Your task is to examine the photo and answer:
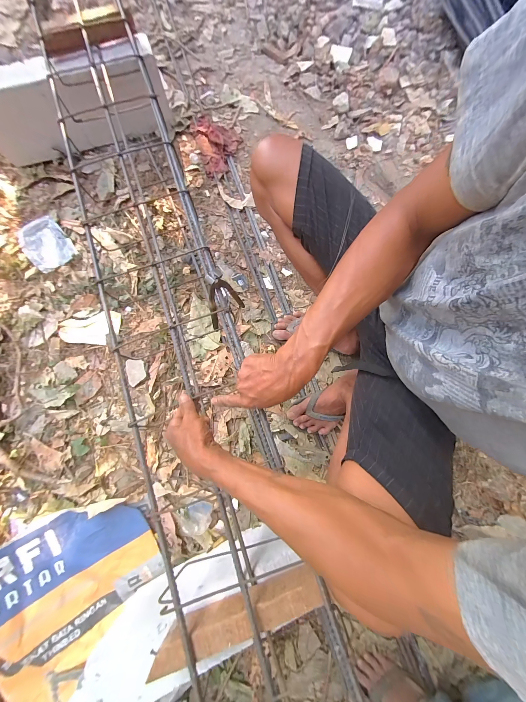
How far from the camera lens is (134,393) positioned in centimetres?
69.9

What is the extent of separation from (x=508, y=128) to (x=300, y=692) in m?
0.998

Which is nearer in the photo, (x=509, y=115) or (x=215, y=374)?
(x=509, y=115)

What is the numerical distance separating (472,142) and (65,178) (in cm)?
111.0

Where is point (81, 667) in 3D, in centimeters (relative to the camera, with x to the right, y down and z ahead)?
(-38.8, 67.5, 51.7)

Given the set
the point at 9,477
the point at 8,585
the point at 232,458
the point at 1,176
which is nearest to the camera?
the point at 232,458

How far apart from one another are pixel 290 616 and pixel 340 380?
0.452 m

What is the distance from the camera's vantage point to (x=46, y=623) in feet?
1.734

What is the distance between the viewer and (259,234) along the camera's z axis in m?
0.811

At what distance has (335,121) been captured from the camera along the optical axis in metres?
0.914

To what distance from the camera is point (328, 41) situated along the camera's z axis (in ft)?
3.158

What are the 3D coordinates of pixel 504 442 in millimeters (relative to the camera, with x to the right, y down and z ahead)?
(219, 83, 219)

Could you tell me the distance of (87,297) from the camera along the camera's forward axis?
0.734m

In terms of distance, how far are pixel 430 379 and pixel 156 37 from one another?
5.092ft

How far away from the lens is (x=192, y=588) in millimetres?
479

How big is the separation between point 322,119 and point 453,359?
111.7 centimetres

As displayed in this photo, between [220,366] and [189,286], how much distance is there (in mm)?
276

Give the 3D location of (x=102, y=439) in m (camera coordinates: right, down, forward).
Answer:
(-0.439, 0.243, 0.663)

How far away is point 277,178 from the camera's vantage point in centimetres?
45.5

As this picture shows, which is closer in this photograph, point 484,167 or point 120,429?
point 484,167

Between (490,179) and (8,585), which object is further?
(8,585)

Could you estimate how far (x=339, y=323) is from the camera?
32.6 cm

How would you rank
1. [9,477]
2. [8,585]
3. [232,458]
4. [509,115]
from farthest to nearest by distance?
[9,477], [8,585], [232,458], [509,115]
